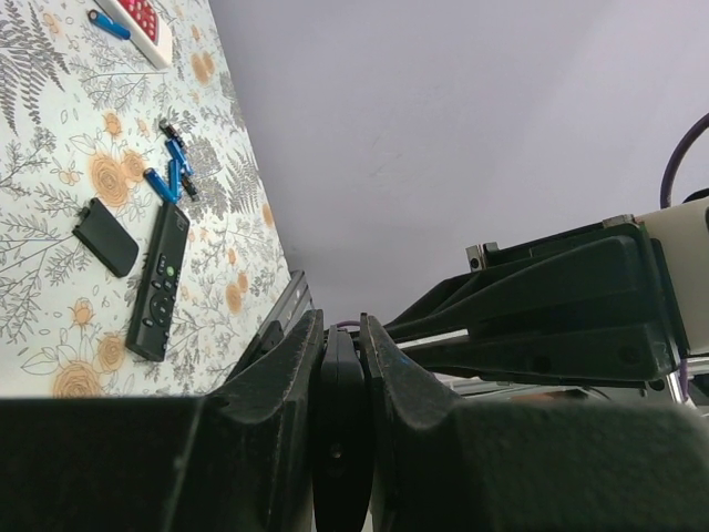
What distance separates pixel (504, 278) from pixel (647, 95)?
[A] 66.3 cm
[B] 140.6 cm
[C] 31.2 cm
[D] 298.5 cm

A

Compute the depth of pixel (547, 68) in camera coordinates.
[A] 95.3 cm
[B] 65.8 cm

B

Which sits in front relative to the camera, pixel (114, 140) or pixel (218, 123)?
[A] pixel (114, 140)
[B] pixel (218, 123)

A

Compare the depth of pixel (504, 278) and pixel (178, 390). Which is farther?
[A] pixel (178, 390)
[B] pixel (504, 278)

A

How far is pixel (380, 283) from me, looking through this camera?
[A] 82.3 cm
[B] 119.4 cm
[C] 173.0 cm
[D] 56.8 cm

A

How far off is pixel (647, 95) from whoever took this picture?
[A] 17.0 cm
[B] 33.3 cm
[C] 127.9 cm
[D] 65.3 cm

D

Estimate the true distance between pixel (218, 123) and pixel (114, 140).
[A] 11.9 cm
[B] 23.7 cm

B

